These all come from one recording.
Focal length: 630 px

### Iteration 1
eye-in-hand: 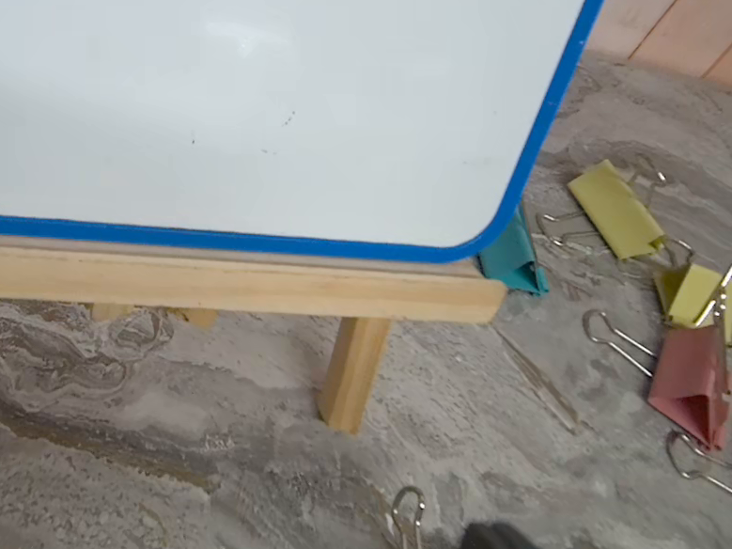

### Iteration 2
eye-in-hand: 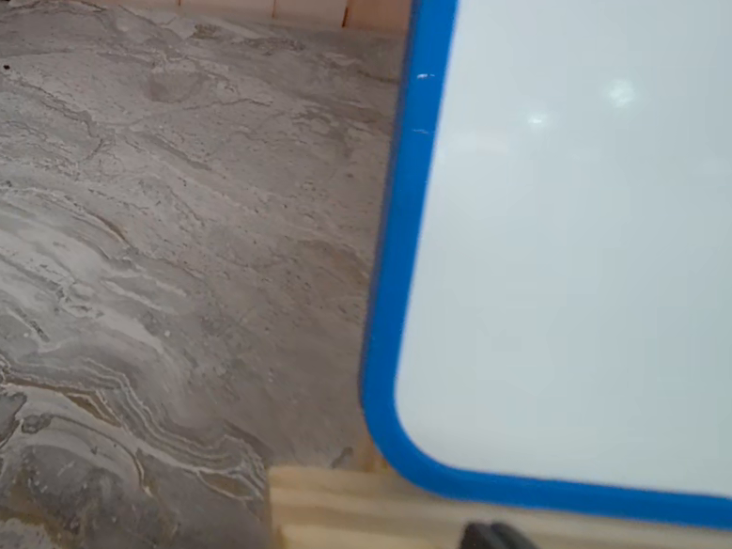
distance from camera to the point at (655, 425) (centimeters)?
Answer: roughly 13 centimeters
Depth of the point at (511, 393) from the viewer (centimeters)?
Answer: roughly 12 centimeters
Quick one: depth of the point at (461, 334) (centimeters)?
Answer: roughly 12 centimeters
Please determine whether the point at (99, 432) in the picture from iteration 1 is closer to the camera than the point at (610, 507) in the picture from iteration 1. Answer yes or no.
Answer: yes
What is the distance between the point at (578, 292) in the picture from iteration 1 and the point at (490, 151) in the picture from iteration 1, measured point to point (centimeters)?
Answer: roughly 19 centimeters
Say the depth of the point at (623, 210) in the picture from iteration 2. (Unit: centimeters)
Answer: roughly 11 centimeters
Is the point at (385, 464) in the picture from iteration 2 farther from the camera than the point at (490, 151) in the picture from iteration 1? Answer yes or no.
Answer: no
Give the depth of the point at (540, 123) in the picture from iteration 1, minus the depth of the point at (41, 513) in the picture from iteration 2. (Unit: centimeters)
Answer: 4 centimeters
